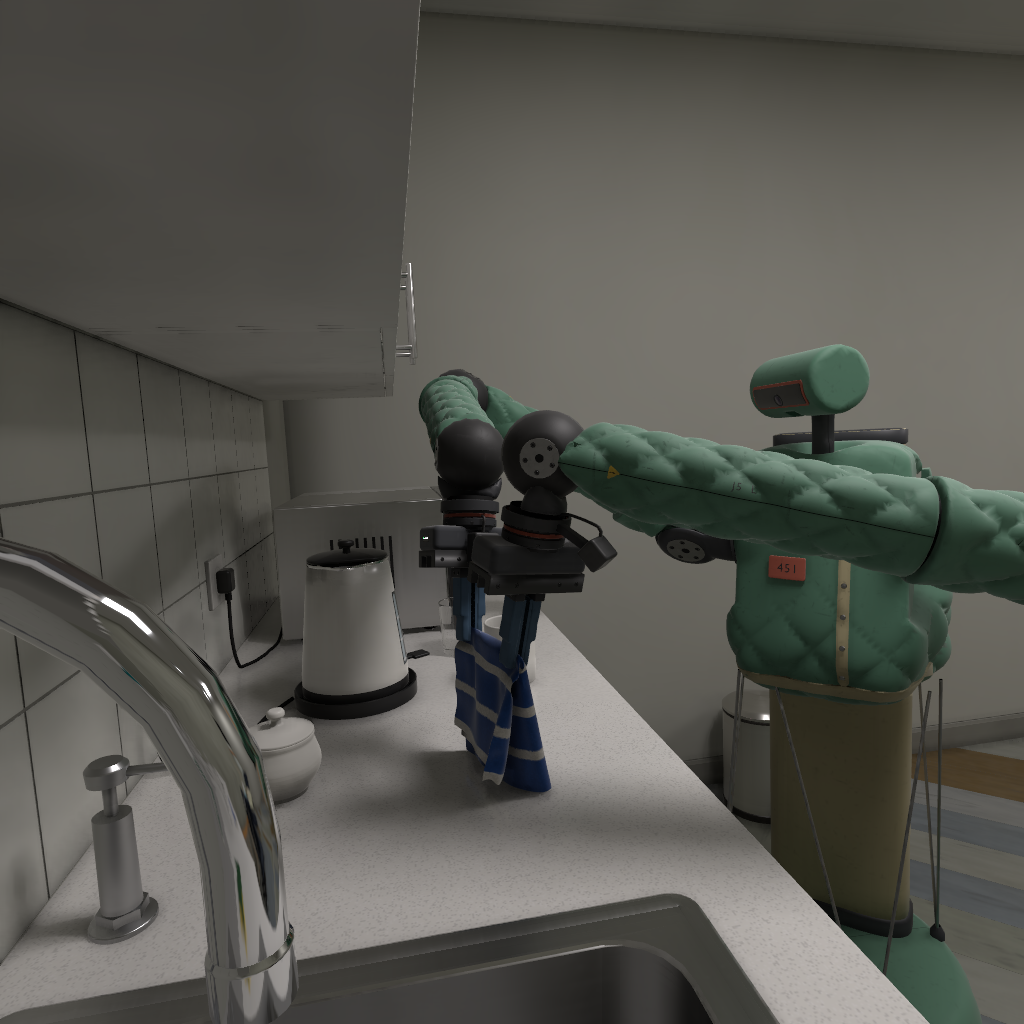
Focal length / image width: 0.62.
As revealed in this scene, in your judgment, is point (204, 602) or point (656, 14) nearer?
point (204, 602)

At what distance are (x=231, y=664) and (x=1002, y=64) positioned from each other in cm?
319.3

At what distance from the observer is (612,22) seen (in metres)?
2.068

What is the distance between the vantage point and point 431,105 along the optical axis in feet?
6.573

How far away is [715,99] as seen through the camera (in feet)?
7.110

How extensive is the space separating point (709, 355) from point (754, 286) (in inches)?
11.37

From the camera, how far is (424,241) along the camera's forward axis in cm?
203.7

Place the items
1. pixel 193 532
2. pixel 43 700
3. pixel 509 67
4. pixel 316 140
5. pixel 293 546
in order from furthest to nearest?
pixel 509 67 → pixel 293 546 → pixel 193 532 → pixel 43 700 → pixel 316 140

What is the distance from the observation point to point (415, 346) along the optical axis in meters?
1.187

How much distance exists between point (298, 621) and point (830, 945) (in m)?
1.025

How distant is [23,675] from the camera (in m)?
0.541

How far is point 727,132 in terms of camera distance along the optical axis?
2.185 m

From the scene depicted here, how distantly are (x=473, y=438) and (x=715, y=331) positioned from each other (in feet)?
5.785

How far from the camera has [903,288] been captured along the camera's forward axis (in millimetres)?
2362

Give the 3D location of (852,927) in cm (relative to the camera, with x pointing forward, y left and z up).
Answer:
(138.6, -72.7, -88.7)

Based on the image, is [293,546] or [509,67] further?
[509,67]

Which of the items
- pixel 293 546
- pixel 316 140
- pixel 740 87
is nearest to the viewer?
pixel 316 140

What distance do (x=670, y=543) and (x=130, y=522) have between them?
3.086 ft

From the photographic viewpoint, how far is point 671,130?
214.9cm

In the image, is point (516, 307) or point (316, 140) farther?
point (516, 307)

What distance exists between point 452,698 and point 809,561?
2.194ft

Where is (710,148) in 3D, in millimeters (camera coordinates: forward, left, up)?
(2180, -667, 1221)

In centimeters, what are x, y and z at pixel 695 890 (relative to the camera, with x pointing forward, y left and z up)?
(53.3, -15.1, -31.1)
